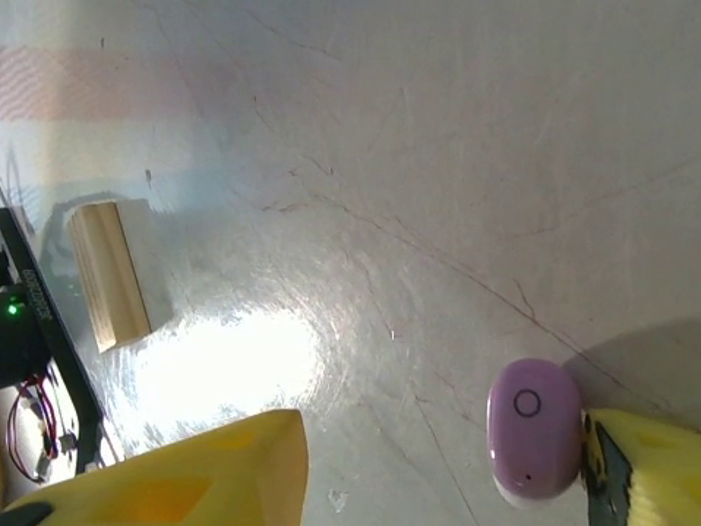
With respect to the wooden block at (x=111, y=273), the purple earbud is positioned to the right in the frame.
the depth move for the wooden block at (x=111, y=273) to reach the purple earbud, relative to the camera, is closer
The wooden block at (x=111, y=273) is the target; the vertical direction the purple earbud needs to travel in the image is up.
